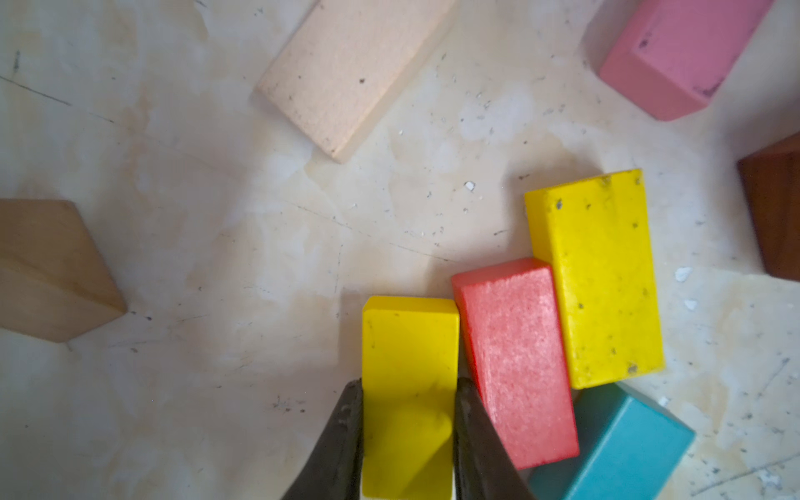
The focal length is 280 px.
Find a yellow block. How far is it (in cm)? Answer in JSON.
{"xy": [411, 346], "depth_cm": 8.5}
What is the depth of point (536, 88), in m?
0.094
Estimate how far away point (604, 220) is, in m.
0.083
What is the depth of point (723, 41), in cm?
8.0
